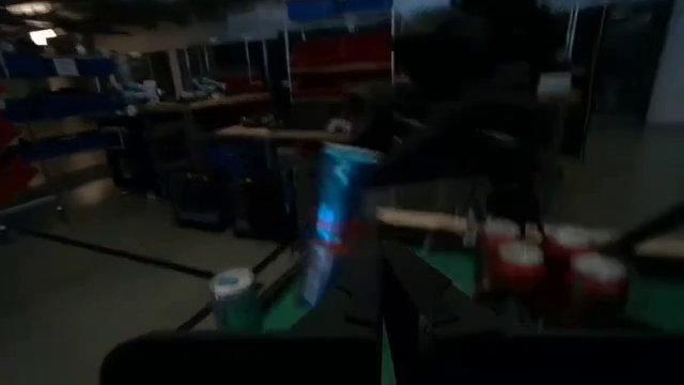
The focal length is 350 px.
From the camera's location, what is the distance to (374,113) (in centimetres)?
29.5

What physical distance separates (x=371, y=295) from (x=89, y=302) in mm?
2564

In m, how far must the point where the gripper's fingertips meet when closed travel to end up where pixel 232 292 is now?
0.319

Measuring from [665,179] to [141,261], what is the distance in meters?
4.510

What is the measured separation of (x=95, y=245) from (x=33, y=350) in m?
1.187

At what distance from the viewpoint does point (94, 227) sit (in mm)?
3064

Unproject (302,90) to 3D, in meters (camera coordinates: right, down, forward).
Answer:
(-0.456, -1.155, 3.798)

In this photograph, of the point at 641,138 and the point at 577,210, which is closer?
the point at 577,210

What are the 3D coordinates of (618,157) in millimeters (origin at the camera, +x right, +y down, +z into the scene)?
(3062, -423, 3826)

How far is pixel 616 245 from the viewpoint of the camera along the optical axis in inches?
23.36

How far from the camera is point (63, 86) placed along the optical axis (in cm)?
366.9

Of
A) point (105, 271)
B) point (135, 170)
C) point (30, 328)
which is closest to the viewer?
point (30, 328)

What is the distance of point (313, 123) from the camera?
2777 millimetres

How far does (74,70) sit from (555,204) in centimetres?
491.9

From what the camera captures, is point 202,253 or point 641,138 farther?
point 641,138

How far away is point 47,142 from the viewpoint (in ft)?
11.185

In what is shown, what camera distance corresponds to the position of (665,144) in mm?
4108

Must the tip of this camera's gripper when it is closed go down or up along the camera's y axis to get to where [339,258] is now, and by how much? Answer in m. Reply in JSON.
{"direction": "down", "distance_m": 0.025}

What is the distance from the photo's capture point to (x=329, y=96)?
3.696 metres

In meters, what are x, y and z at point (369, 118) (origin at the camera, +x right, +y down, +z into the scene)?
(0.021, -0.066, 0.297)

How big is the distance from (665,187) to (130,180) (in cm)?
513.5

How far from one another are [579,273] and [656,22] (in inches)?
196.56

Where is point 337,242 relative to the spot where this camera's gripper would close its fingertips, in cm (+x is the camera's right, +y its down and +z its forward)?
(-1.5, 1.3, 13.2)

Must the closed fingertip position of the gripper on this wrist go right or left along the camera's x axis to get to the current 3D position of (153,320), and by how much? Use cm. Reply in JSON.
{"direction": "left", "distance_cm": 104.5}

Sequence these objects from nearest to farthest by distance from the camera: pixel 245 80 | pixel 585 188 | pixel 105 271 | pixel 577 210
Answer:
1. pixel 105 271
2. pixel 577 210
3. pixel 585 188
4. pixel 245 80

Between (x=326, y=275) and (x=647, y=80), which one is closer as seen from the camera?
(x=326, y=275)

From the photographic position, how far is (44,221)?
10.535ft
